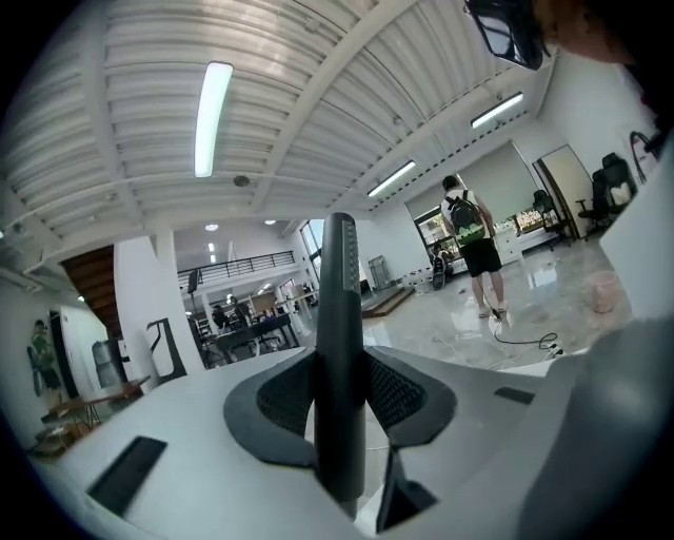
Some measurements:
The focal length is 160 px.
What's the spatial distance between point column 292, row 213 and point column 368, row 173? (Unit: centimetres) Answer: 180.9 centimetres
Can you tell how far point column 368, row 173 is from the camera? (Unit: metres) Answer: 2.991 metres
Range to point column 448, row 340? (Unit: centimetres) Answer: 144.9 centimetres
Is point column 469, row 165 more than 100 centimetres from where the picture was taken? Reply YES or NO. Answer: YES
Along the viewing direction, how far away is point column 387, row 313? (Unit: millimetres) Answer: 3341 millimetres
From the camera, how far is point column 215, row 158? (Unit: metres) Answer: 1.443 metres
